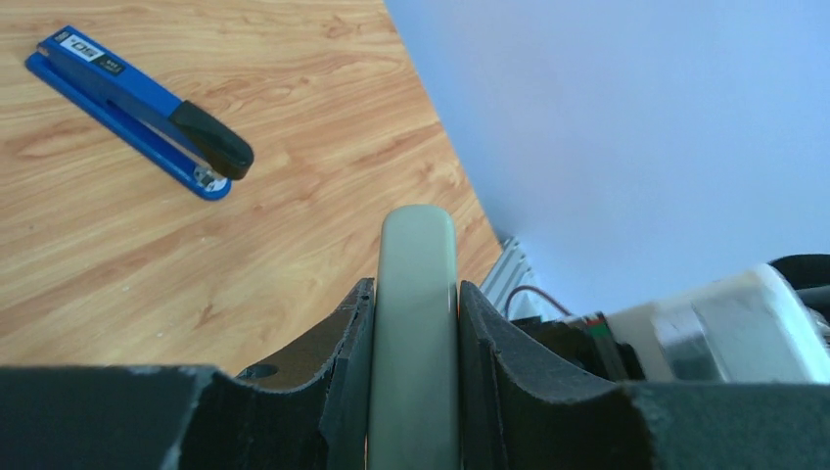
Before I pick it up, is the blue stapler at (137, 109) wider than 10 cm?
No

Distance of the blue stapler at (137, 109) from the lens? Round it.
Approx. 30 cm

